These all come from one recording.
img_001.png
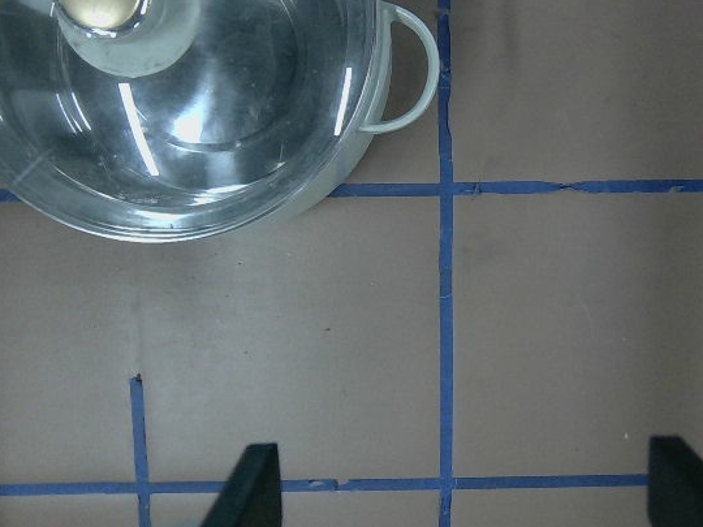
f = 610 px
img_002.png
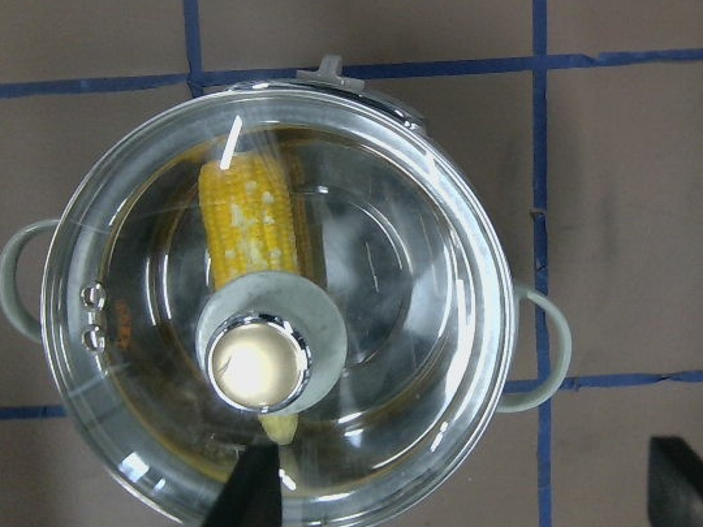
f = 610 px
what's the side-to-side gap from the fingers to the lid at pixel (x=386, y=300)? Maybe 0.031 meters left.
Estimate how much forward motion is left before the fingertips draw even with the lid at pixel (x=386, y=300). Roughly 0.242 meters ahead of the tips.
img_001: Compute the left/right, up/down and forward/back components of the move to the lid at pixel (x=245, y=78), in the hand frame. Approximately 0.125 meters left, 0.133 meters up and 0.255 meters forward.
